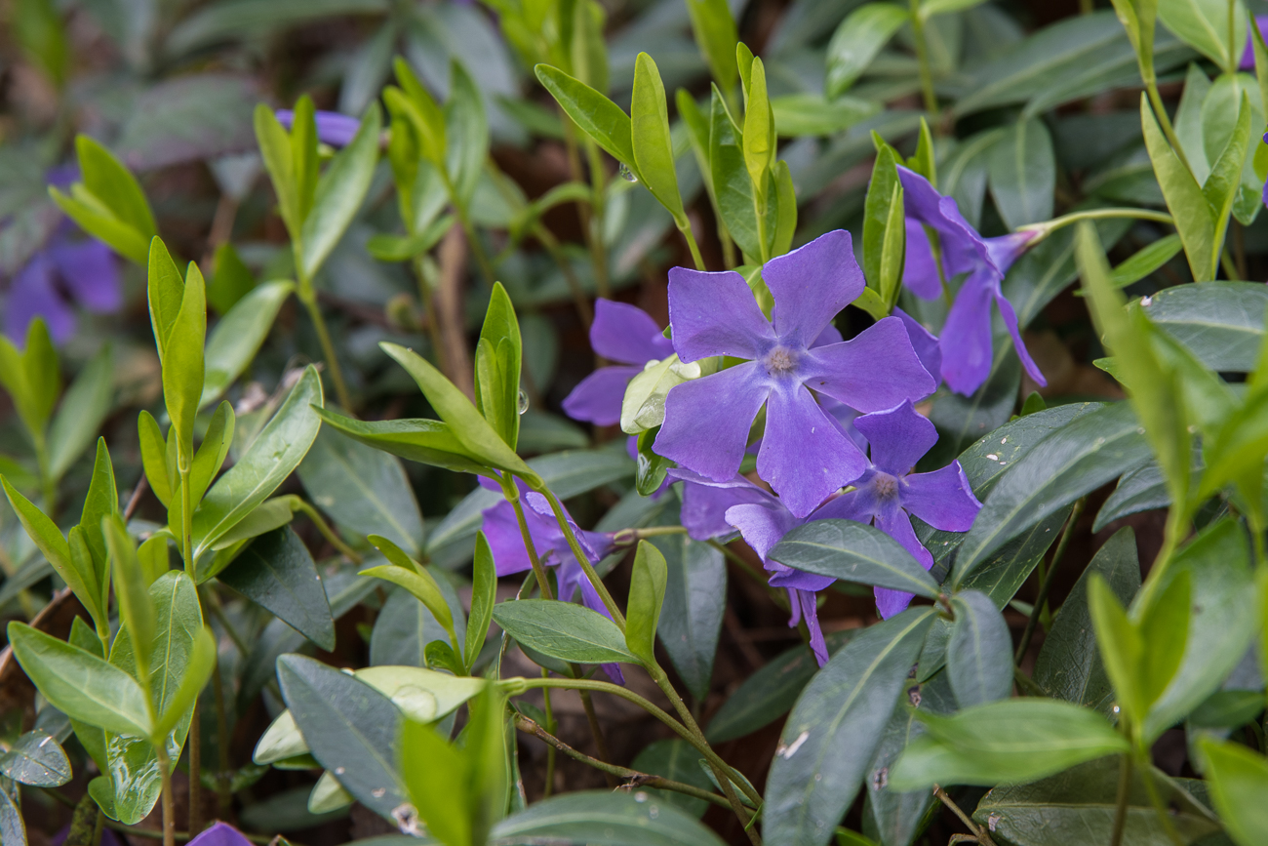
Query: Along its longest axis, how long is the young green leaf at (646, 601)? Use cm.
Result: 1.6 cm.
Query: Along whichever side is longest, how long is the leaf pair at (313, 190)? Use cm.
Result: 4.0 cm.
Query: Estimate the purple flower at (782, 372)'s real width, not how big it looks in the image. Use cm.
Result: 3.9 cm.
